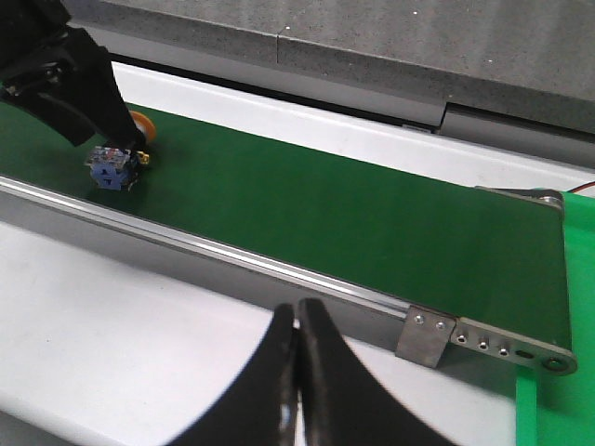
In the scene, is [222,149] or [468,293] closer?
[468,293]

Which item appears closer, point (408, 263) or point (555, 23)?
point (408, 263)

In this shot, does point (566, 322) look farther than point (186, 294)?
No

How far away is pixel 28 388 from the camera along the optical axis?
1.131 feet

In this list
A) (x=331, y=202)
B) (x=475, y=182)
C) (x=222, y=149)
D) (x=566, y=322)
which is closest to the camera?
(x=566, y=322)

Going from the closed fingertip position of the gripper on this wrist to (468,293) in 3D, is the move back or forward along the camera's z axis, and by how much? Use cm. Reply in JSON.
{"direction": "forward", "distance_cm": 22.3}

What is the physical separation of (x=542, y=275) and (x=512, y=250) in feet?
0.094

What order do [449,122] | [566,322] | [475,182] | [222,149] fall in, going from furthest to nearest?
[449,122], [475,182], [222,149], [566,322]

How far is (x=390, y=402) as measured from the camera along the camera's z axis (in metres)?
0.071

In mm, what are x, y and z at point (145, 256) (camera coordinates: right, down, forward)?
(-140, 42, 430)

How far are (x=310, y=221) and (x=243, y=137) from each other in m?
0.132

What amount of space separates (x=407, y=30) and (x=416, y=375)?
1.458ft

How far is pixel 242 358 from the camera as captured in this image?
14.61 inches

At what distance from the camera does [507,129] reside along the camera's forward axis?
570mm

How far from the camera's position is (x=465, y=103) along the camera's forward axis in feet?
1.809

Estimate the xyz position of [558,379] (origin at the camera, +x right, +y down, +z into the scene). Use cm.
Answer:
(20.9, 13.2, 36.5)

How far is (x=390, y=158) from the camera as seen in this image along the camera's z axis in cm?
56.5

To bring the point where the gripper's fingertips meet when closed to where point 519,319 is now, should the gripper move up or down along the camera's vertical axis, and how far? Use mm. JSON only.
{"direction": "down", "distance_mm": 43}

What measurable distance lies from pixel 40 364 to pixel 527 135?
0.568 m

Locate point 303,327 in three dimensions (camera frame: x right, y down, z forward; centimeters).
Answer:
(0.2, 2.4, 9.7)

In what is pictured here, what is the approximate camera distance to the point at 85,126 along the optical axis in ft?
1.290

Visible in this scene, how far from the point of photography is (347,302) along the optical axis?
13.89 inches

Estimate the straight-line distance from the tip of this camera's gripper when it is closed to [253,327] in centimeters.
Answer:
28.6

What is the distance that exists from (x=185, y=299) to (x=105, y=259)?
0.092m

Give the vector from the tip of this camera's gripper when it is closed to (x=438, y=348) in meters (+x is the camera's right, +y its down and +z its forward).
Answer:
(0.106, 0.072, 0.233)

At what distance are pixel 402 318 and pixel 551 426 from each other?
134 mm

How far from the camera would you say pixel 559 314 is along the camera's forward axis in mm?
330
